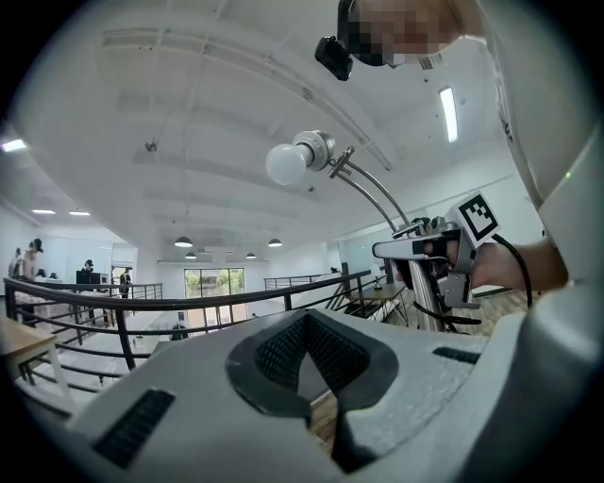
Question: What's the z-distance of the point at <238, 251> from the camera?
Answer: It's about 7.08 m away.

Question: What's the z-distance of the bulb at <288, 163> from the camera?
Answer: It's about 0.16 m away.

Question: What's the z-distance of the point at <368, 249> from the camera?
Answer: It's about 5.61 m away.

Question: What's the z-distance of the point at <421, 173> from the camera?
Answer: It's about 2.80 m away.

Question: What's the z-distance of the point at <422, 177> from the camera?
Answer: It's about 2.80 m away.

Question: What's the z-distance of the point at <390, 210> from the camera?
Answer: It's about 3.55 m away.

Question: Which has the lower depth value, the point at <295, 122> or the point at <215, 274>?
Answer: The closer one is the point at <295, 122>.

